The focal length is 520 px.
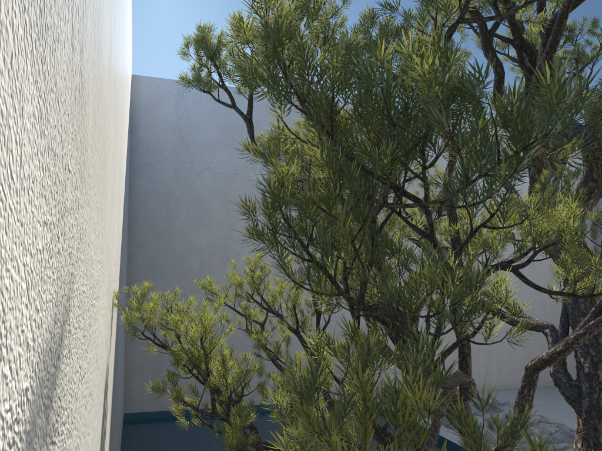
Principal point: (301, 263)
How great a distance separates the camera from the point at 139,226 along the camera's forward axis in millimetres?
4240

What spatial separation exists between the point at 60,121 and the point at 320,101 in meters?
0.30

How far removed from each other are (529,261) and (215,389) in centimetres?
95

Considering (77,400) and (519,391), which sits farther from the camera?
(519,391)

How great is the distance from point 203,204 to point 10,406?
420cm

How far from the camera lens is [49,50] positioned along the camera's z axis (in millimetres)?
403

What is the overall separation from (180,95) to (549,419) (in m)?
3.98

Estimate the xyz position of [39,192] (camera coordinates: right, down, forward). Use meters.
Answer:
(-0.19, -0.05, 0.38)

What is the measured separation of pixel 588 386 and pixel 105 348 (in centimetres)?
165

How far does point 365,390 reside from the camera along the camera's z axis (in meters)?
0.48

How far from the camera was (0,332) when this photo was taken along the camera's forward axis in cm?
28

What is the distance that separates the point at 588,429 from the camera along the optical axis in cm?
183

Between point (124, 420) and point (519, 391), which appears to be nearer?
point (519, 391)

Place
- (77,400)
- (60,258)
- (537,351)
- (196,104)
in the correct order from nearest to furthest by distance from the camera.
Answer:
1. (60,258)
2. (77,400)
3. (196,104)
4. (537,351)

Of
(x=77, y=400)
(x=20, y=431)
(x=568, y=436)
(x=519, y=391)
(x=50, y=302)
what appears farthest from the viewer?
(x=568, y=436)

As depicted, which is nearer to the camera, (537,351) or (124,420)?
(124,420)

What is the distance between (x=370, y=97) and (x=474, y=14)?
116 centimetres

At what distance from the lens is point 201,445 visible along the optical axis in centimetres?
354

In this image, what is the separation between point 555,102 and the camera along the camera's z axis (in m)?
0.42

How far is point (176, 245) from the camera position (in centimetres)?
432

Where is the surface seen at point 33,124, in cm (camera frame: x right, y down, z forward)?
(-18, -9, 35)

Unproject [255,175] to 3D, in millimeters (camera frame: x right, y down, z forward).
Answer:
(-398, -769, 4547)

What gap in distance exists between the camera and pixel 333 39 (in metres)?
0.68
